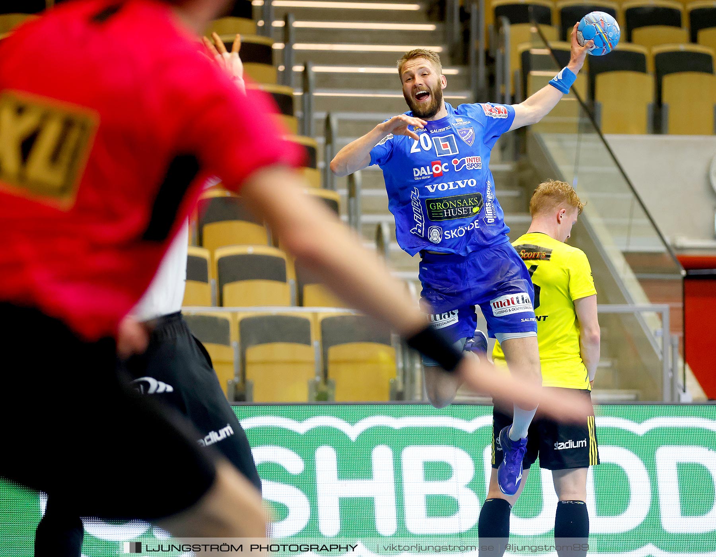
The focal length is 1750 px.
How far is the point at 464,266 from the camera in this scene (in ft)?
29.0

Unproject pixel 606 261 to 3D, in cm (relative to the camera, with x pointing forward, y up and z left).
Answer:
(1415, 14, -201)

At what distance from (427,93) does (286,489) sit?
2.52 metres

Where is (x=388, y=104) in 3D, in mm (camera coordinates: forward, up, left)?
(22109, 2196, -389)

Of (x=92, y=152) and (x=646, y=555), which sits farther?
(x=646, y=555)

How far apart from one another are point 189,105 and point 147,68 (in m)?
0.09

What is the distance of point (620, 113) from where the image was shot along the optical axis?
21250mm

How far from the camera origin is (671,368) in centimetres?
1346

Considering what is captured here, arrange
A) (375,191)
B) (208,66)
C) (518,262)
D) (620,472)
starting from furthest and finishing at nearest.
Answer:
(375,191) → (620,472) → (518,262) → (208,66)

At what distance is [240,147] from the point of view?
7.60ft

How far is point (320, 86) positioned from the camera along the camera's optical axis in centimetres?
2264

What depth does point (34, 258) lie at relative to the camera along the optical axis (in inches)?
97.2

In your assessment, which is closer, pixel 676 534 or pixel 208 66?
pixel 208 66

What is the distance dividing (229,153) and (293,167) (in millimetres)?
111

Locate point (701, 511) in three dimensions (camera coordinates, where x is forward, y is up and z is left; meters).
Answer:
(10.11, -1.35, -1.99)

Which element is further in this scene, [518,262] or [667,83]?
[667,83]

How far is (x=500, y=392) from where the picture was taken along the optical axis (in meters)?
2.54

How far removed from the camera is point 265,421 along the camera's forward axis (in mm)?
10320

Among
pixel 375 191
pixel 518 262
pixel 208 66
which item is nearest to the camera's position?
pixel 208 66

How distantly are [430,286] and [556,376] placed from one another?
31.7 inches

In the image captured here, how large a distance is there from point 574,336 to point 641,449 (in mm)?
1766

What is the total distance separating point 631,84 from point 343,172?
1274cm

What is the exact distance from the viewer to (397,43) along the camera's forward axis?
24016 millimetres
